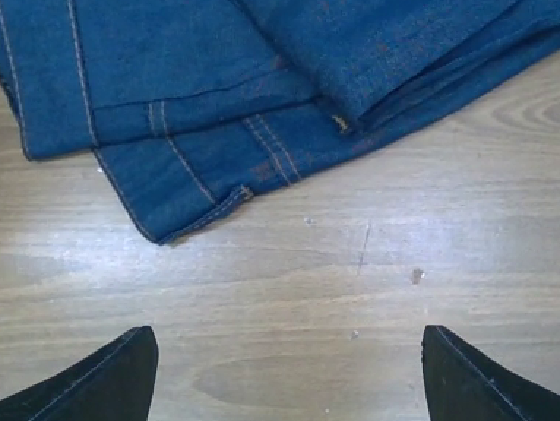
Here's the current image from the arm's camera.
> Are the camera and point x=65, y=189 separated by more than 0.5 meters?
No
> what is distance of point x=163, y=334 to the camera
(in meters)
Approximately 0.319 meters.
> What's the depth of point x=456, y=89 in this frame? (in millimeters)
It's 308 millimeters away.
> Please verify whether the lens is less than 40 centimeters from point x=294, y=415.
Yes
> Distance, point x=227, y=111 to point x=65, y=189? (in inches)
I get 4.1 inches.
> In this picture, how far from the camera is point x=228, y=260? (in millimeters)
Somewhere near 320 millimeters.
